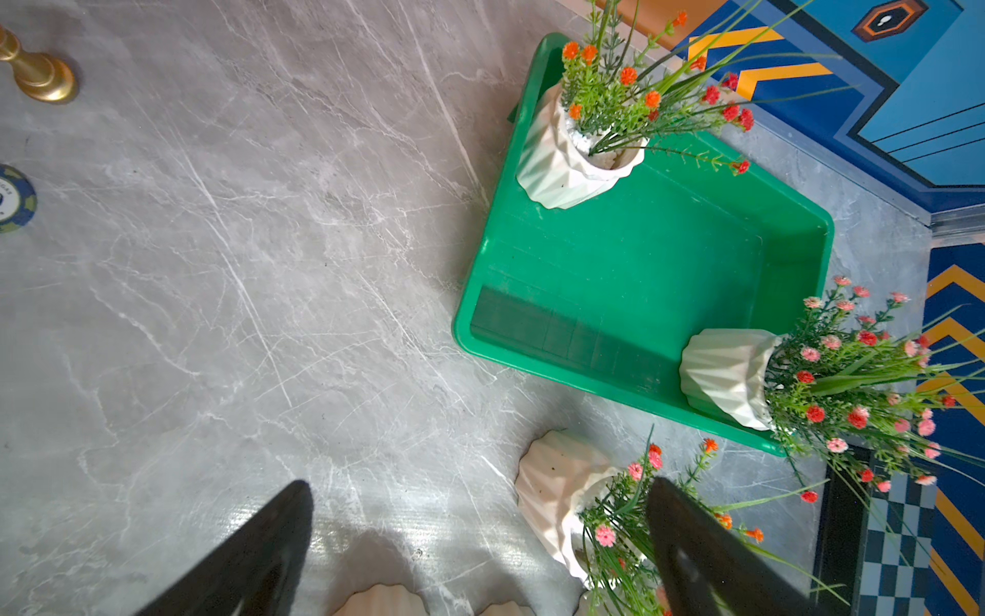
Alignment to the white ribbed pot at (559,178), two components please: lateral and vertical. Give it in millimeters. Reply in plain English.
For a straight-on approach to the white ribbed pot at (559,178), shift the end effector 62 millimeters to the right and 46 millimeters up.

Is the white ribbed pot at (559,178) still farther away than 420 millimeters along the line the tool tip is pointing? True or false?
False

